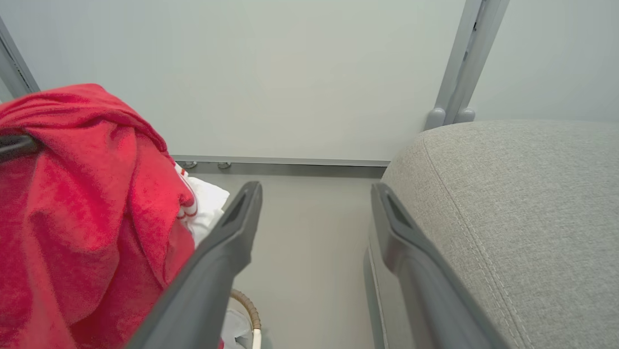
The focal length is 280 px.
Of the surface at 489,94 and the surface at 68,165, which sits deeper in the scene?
surface at 489,94
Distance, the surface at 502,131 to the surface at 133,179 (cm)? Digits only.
39.8
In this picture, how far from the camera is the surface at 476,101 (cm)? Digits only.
62.5
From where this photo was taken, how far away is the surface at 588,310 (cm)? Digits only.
17.8
